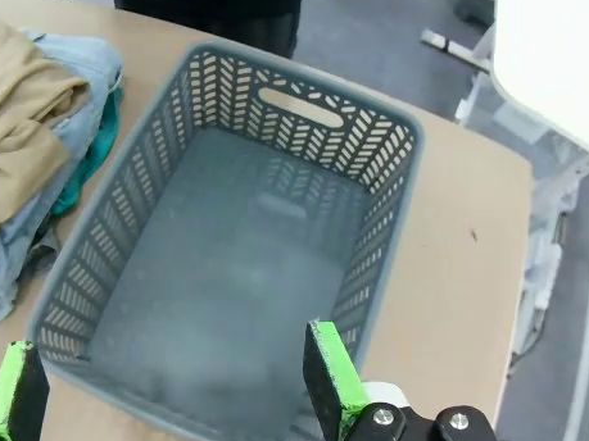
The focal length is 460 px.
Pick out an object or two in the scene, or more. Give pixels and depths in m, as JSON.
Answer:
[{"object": "white table", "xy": [588, 51], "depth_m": 0.709}, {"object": "light blue denim bottoms", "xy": [5, 257], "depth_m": 0.341}]

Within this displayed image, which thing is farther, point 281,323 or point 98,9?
point 98,9

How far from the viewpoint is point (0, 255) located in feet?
1.113

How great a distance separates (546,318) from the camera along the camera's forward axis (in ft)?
4.806

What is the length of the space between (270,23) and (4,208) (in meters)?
0.496

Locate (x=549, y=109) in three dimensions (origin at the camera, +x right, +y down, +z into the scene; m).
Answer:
(0.388, -0.168, 0.620)

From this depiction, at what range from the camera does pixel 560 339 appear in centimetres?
144.1

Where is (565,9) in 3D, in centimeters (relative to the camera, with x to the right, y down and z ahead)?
(54.3, -41.8, 75.0)

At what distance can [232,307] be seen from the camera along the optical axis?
42.2 centimetres

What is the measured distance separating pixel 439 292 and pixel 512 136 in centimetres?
145.2

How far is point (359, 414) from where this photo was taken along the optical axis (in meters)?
0.094

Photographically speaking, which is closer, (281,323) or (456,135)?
(281,323)

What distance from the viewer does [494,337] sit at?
1.490 ft

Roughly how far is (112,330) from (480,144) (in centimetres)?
47.0

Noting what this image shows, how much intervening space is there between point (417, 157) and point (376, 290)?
12.1cm

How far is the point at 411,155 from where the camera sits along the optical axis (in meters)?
0.383

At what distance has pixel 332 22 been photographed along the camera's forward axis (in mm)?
1796

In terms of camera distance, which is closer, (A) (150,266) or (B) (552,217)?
(A) (150,266)
